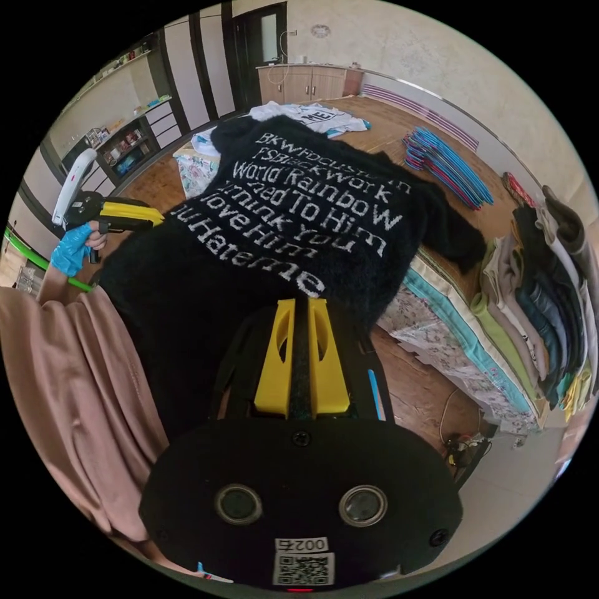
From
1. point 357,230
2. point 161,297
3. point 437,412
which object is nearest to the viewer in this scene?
point 161,297

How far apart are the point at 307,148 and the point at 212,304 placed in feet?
1.817

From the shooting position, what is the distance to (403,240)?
32.9cm

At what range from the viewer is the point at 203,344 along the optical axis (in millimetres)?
200

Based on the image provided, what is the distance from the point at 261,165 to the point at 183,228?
31.0 centimetres

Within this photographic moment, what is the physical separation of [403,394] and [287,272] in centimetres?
105.3

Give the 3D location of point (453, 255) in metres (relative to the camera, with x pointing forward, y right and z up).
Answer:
(0.334, 0.391, 0.117)

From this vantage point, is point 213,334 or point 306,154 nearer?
point 213,334

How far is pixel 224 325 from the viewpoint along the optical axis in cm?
21.8

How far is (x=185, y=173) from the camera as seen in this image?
67.1cm

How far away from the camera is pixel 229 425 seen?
1.83 inches

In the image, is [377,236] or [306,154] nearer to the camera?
[377,236]

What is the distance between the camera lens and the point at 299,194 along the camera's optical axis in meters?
0.370

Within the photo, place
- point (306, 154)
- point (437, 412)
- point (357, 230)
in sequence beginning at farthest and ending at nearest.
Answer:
point (437, 412), point (306, 154), point (357, 230)

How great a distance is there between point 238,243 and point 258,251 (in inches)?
1.83

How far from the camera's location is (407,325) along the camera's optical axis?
52.7 cm

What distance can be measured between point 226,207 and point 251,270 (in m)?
0.196

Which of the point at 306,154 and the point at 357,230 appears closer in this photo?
the point at 357,230

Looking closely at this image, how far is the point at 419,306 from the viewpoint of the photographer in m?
0.434

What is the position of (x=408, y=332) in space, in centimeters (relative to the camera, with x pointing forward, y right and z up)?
(55.2, 38.8, -11.3)

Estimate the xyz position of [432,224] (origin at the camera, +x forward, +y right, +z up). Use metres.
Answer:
(0.317, 0.309, 0.181)

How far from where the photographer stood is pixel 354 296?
0.265 m

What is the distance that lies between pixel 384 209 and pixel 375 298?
0.711 ft
